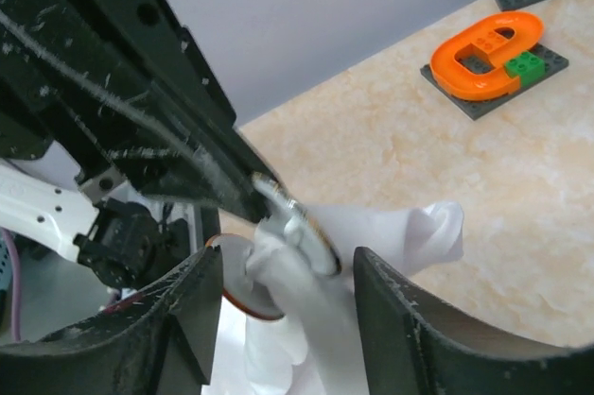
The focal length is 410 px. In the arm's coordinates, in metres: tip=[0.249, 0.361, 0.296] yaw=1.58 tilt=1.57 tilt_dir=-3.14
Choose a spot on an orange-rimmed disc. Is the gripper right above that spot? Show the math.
Orange-rimmed disc: pixel (247, 294)
Spot straight below the gripper: (285, 254)
Offset right in the picture ≈ -0.016 m
Offset up in the picture ≈ -0.012 m
Picture right, in the arm's axes = (cos(yaw), sin(yaw)) = (cos(1.58), sin(1.58)) = (-0.009, 1.000)
Picture up, in the arm's axes = (-sin(yaw), cos(yaw)) = (-1.000, -0.009)
Move = offset right × picture right + offset up × picture up = -0.016 × (-0.009, 1.000) + (-0.012) × (-1.000, -0.009) = (0.012, -0.016) m
Goal = tip + move = (0.249, 0.361) + (0.012, -0.016) = (0.261, 0.345) m
Distance to move = √(0.012² + (-0.016)²) = 0.02000 m
Lined up (within 0.02 m)? 0.02000 ≥ 0.02, so no
